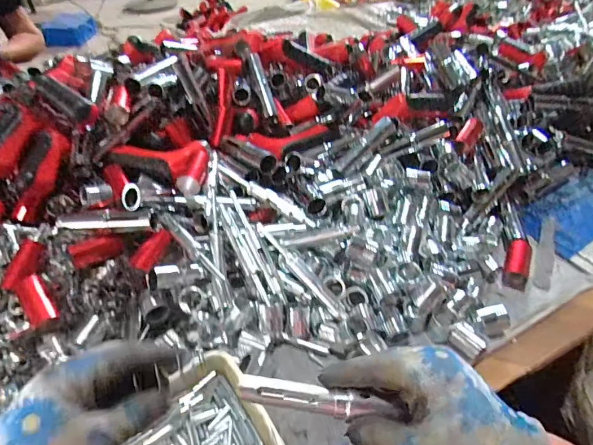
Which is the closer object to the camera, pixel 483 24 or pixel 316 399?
pixel 316 399

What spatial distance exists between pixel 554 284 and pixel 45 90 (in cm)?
73.0

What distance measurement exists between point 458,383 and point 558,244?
1.410 feet

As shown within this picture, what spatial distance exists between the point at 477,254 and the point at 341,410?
318 millimetres

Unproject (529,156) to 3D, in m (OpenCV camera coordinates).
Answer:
(0.362, -0.102, 0.648)

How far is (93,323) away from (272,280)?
201mm

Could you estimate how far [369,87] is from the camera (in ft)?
2.376

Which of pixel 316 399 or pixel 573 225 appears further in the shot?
pixel 573 225

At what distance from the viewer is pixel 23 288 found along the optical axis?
474 mm

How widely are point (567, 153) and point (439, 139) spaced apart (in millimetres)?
242

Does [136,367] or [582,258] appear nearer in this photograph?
[136,367]

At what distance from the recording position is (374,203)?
1.791 ft

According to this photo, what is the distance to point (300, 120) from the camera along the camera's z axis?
2.299 feet

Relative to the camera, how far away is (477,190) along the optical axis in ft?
1.980

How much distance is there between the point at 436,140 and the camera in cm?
67.3

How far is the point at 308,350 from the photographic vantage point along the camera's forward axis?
0.467 meters

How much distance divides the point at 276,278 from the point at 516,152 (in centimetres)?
43.6

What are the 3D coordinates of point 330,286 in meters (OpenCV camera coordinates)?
(0.042, 0.079, 0.523)

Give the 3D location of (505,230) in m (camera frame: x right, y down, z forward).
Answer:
(0.292, 0.011, 0.584)

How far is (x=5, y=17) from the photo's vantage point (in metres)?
1.190

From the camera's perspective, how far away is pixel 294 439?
40.0 cm

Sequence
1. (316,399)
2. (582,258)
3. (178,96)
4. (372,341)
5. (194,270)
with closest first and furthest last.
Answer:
1. (316,399)
2. (372,341)
3. (194,270)
4. (582,258)
5. (178,96)

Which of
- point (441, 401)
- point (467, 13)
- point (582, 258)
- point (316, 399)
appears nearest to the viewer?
point (441, 401)
